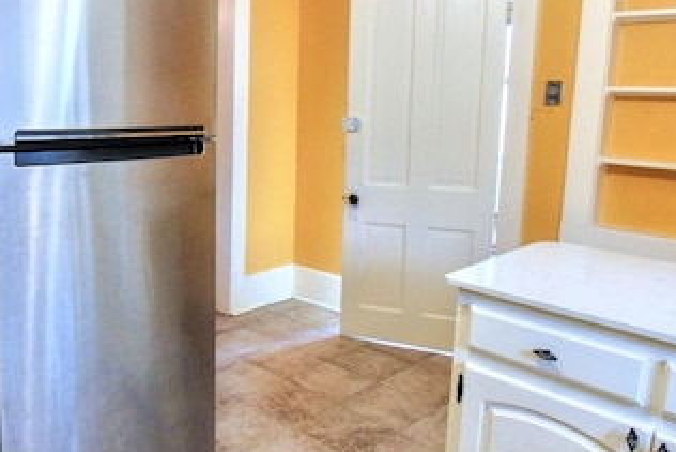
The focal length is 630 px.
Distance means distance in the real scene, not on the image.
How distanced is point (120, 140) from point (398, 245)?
7.28 ft

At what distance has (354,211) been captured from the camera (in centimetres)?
368

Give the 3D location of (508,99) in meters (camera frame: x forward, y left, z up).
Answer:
(3.32, -0.79, 0.62)

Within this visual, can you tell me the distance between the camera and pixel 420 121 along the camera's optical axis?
3469 millimetres

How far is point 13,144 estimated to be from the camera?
54.0 inches

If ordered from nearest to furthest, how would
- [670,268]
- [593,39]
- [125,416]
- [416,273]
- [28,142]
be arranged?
[28,142], [125,416], [670,268], [593,39], [416,273]

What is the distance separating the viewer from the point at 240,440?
2577 millimetres

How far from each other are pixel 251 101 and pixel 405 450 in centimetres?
213

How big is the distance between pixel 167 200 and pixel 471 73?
207cm

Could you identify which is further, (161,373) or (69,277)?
(161,373)

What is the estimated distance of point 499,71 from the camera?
3285 mm

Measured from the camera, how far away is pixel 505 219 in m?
3.39

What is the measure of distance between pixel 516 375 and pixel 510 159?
72.7 inches

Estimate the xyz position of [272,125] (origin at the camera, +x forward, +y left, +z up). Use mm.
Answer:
(3950, 425, 633)

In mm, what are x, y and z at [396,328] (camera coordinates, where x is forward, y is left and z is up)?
(3681, -292, -563)

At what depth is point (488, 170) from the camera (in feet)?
11.1

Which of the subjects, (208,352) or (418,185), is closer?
(208,352)

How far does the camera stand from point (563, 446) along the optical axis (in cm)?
162

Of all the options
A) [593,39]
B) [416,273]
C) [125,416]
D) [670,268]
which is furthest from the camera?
[416,273]

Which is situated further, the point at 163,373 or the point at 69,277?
the point at 163,373

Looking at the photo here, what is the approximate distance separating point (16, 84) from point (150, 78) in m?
0.38

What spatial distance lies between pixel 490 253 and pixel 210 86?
2.04 m

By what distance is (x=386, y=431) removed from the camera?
109 inches
